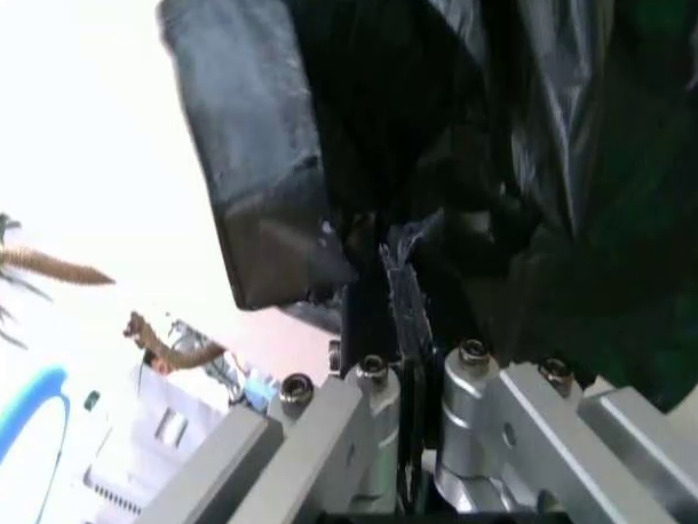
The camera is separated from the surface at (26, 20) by 0.408 m.
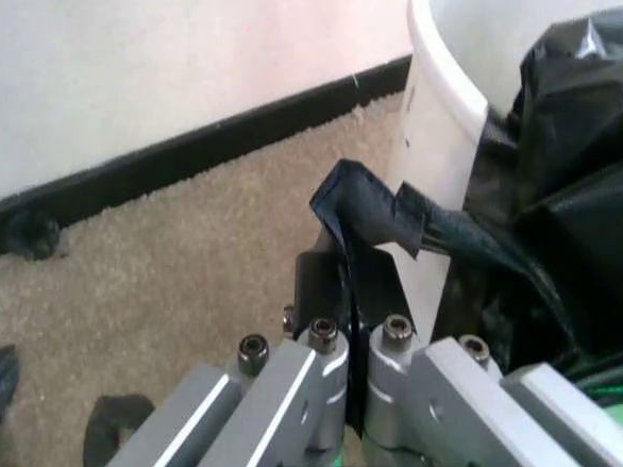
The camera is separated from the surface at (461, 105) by 0.158 m.
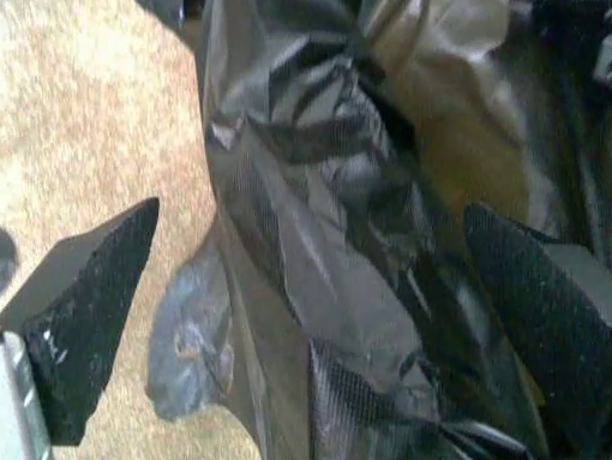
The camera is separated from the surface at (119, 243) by 0.100 m.
